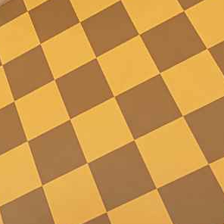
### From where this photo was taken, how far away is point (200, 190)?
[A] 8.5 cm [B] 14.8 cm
[B] 14.8 cm

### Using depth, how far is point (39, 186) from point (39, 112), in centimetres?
3.0 cm

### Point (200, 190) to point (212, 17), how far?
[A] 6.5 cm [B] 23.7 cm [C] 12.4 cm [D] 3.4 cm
[A] 6.5 cm

